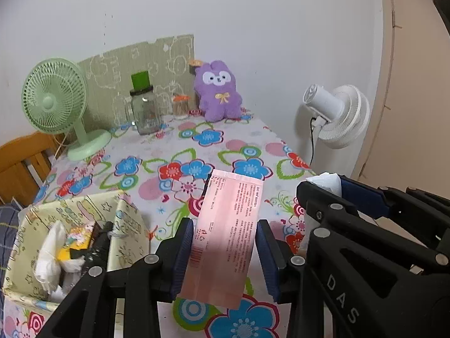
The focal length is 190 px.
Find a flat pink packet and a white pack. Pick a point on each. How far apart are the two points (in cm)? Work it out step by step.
Flat pink packet: at (230, 205), depth ≈ 12.8 cm
White pack: at (325, 182), depth ≈ 12.4 cm
Gap in the image plane ≈ 7.1 cm
Depth gap = 12.8 - 12.4 = 0.4 cm
Straight-line distance = √(gap in the image plane² + depth gap²) = √(7.1² + 0.4²) = 7.1 cm
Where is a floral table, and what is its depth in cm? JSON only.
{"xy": [196, 143], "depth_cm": 48.5}
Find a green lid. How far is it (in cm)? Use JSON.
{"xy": [140, 80], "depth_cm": 46.1}
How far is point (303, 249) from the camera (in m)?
0.116
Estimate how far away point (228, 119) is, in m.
0.591
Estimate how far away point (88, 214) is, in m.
0.217
